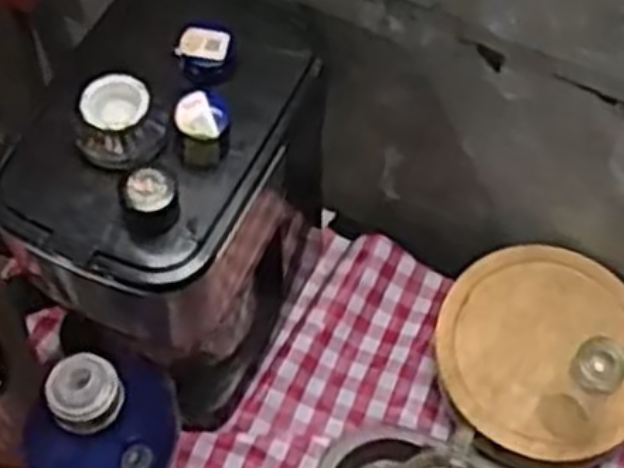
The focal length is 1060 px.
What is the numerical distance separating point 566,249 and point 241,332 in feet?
0.804

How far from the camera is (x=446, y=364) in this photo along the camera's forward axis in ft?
2.415

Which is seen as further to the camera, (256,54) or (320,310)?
(320,310)

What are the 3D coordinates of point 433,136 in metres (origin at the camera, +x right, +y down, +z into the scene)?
(0.088, -0.070, 0.754)

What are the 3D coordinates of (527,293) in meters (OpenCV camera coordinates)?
(0.156, 0.043, 0.765)

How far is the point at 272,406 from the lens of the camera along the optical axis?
764 mm

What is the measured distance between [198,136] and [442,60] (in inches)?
8.08

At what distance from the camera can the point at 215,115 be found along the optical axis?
55.2 centimetres

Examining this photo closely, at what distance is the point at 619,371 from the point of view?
24.81 inches

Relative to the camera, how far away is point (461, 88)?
0.691m

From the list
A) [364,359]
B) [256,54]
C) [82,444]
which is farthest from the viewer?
[364,359]

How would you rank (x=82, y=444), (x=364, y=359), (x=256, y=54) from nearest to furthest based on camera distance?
(x=82, y=444)
(x=256, y=54)
(x=364, y=359)

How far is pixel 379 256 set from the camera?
806mm

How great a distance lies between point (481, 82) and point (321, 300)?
0.217m

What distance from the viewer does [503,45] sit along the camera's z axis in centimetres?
63.7

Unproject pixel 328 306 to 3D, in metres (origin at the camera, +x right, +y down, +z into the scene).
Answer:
(0.013, 0.054, 0.795)

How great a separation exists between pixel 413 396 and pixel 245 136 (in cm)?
28.1

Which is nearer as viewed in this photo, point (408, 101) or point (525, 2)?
point (525, 2)

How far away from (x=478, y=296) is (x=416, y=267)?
0.261 feet

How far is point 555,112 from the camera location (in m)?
0.664

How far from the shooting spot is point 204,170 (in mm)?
566

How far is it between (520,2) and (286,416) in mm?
339

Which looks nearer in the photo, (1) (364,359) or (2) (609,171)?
(2) (609,171)
